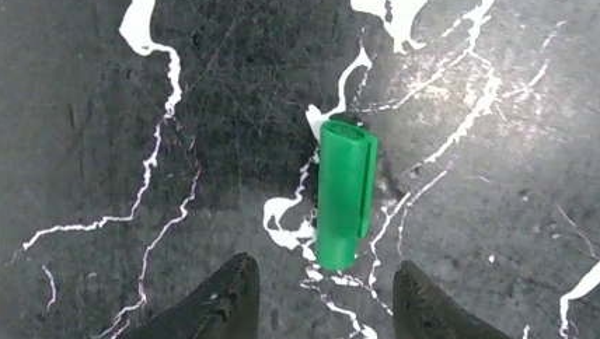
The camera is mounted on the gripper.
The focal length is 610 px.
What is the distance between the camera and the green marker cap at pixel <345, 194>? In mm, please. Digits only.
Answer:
151
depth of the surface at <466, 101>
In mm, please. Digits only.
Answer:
151
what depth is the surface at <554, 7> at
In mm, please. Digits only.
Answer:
139
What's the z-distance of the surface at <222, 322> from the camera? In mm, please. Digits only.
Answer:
98
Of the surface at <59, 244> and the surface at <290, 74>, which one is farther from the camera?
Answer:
surface at <59, 244>
